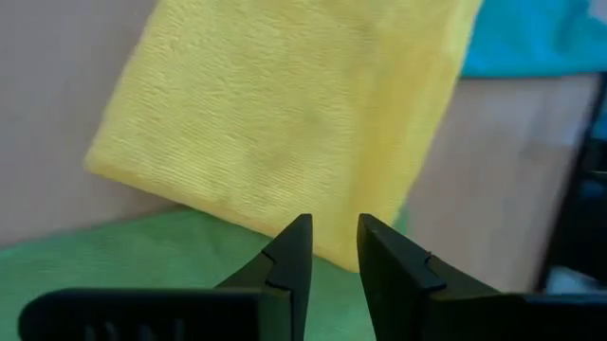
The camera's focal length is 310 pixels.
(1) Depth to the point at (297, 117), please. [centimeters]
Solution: 19.4 centimeters
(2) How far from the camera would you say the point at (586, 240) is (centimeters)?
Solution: 33.3 centimeters
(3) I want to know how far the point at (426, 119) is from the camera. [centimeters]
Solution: 21.3 centimeters
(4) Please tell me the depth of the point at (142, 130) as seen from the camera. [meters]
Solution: 0.148 meters
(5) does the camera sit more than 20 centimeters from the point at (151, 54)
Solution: No
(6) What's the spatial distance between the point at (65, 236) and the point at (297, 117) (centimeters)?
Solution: 13.6 centimeters
